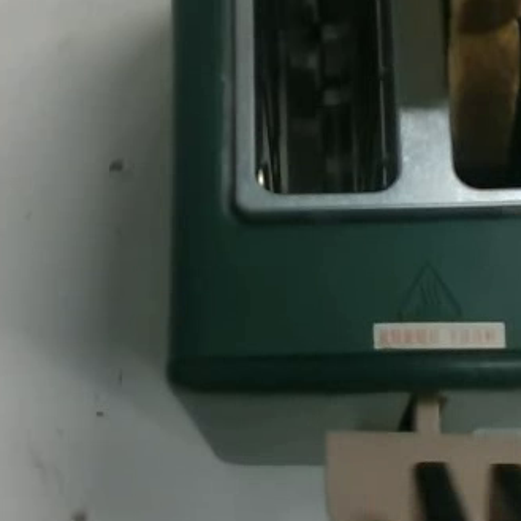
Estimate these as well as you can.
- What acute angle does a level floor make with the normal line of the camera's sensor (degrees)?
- Roughly 71°.
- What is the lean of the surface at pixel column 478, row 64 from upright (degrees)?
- Roughly 19°.
